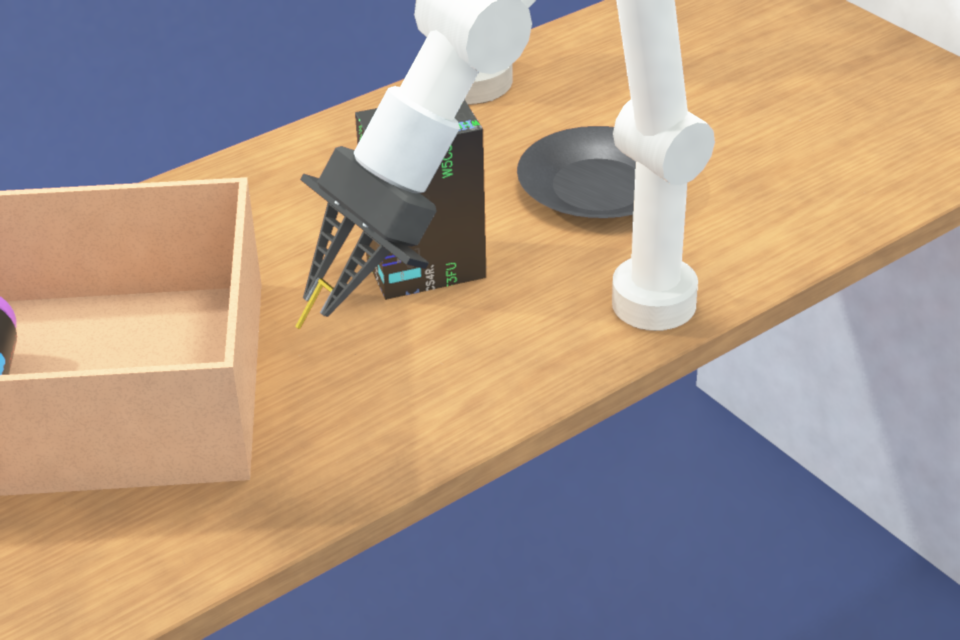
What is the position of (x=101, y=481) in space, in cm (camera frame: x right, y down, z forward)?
(-30.4, 13.0, 130.4)

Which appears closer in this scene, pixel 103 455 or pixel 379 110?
pixel 379 110

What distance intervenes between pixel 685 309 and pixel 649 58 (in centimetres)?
26.1

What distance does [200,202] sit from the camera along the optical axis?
1446mm

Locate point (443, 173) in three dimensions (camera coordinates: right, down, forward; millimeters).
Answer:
(-32, -129, 1429)

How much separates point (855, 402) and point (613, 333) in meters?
0.86

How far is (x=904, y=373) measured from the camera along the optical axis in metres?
2.10

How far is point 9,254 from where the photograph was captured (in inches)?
57.76

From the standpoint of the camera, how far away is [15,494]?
130.6 centimetres

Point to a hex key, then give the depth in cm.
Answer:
(312,299), 121.6 cm

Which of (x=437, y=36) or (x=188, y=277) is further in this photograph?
(x=188, y=277)

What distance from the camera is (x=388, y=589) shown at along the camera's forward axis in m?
2.20

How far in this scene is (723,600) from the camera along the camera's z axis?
216.9cm

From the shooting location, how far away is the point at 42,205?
1.44 meters

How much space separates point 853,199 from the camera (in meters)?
1.60

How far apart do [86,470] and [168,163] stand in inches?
70.83

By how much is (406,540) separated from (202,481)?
3.210 ft

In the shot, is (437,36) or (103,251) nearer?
(437,36)
